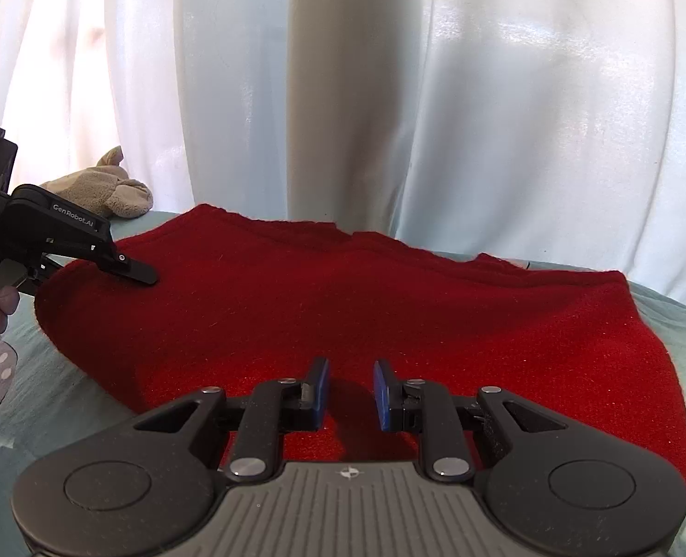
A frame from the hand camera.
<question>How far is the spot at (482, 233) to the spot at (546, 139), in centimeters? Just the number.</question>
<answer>14.5</answer>
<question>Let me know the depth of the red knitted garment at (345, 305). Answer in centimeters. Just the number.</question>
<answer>21.5</answer>
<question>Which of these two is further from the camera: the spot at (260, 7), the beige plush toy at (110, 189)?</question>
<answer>beige plush toy at (110, 189)</answer>
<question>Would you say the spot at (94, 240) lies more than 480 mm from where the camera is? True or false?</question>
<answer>false</answer>
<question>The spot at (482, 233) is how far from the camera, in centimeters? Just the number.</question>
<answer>40.5</answer>
